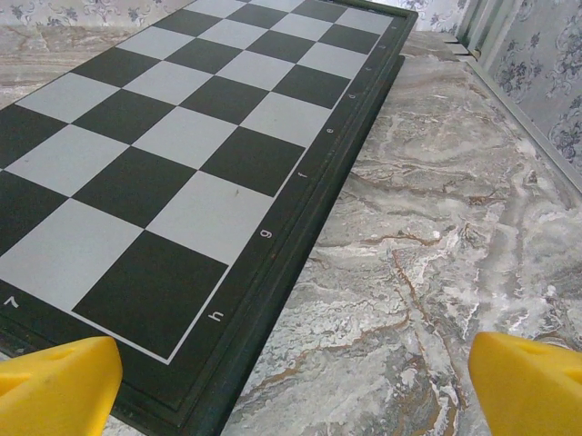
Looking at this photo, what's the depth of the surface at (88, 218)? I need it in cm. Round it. 15 cm
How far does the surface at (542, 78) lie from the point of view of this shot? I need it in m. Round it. 0.36 m
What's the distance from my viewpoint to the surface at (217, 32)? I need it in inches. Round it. 10 in
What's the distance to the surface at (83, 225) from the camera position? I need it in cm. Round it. 14 cm
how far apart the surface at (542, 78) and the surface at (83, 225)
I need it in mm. 429 mm
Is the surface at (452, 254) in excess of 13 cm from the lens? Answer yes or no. Yes
